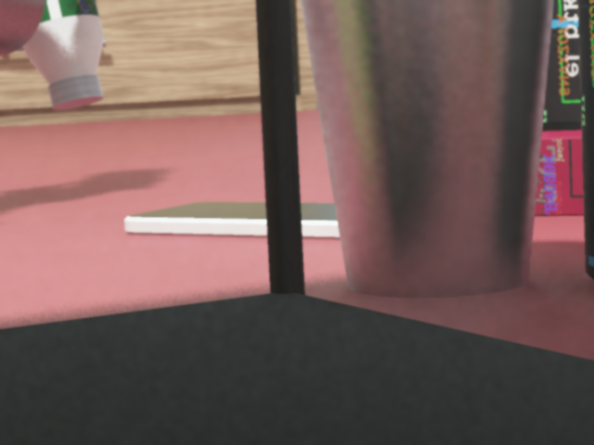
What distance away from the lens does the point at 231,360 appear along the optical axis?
1.392 feet

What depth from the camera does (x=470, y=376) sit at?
15.37 inches

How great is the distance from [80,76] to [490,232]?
0.461m

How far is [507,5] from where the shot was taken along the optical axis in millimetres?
540

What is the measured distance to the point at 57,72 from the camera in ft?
3.171

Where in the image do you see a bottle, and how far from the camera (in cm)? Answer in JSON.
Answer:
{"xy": [69, 52], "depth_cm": 96.2}

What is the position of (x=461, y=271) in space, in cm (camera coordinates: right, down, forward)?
(5.4, 1.6, 55.4)

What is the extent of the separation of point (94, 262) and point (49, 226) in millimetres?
151

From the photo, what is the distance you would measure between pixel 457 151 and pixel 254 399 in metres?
0.189

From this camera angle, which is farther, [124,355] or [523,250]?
[523,250]

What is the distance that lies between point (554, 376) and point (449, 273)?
16.9 centimetres

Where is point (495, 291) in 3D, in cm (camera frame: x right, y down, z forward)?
(6.6, 2.3, 56.0)

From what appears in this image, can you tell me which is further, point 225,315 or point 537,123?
point 537,123

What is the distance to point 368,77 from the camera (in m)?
0.546

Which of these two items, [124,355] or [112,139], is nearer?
[124,355]

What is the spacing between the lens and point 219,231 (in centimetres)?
75.1

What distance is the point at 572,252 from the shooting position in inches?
25.51

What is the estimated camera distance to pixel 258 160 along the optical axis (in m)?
1.199
